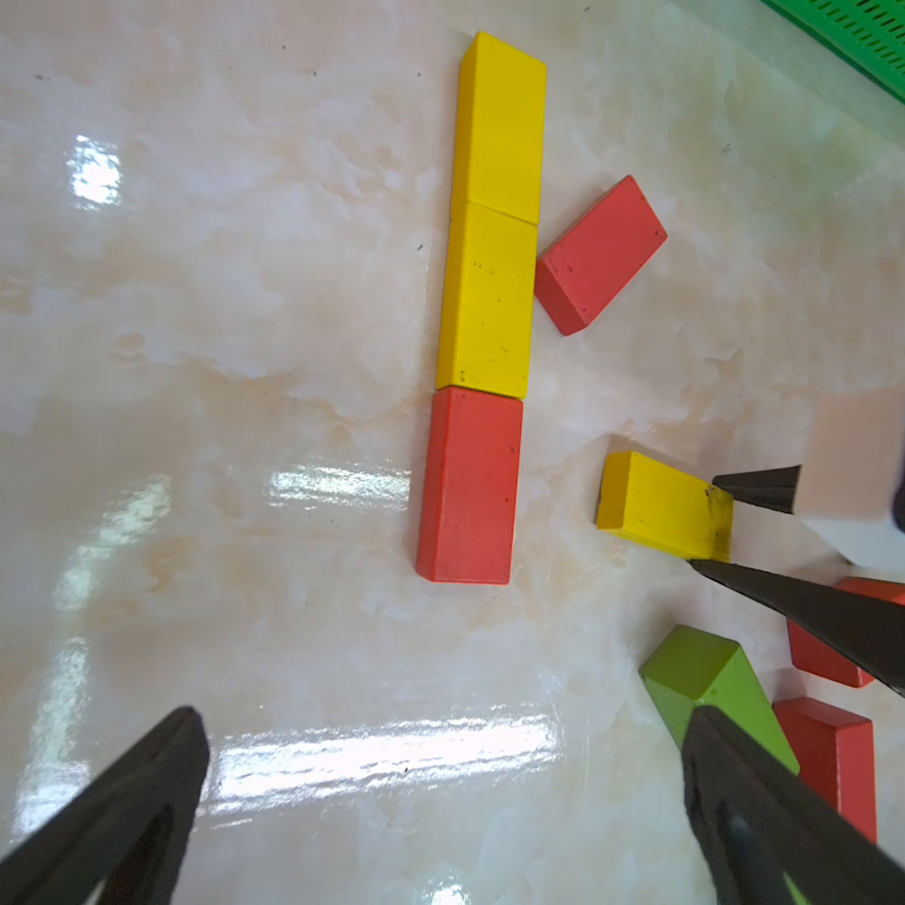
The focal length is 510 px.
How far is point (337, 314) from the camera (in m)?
0.17
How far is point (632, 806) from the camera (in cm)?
20.4
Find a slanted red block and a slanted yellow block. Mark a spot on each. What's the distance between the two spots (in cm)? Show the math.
Slanted red block: pixel (823, 664), depth ≈ 23.6 cm
Slanted yellow block: pixel (662, 507), depth ≈ 19.9 cm
Gap in the image plane ≈ 11.7 cm
Depth gap = 23.6 − 19.9 = 3.7 cm
Total distance = √(gap in the image plane² + depth gap²) = √(11.7² + 3.7²) = 12.3 cm
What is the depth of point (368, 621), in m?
0.16
